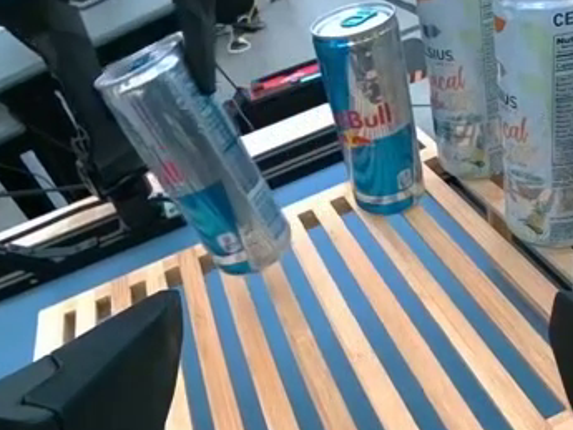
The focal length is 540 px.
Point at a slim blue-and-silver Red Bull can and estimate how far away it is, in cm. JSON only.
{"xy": [356, 32], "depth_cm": 30.6}
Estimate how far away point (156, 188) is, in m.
0.745
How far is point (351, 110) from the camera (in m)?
0.336
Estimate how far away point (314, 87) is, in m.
2.043
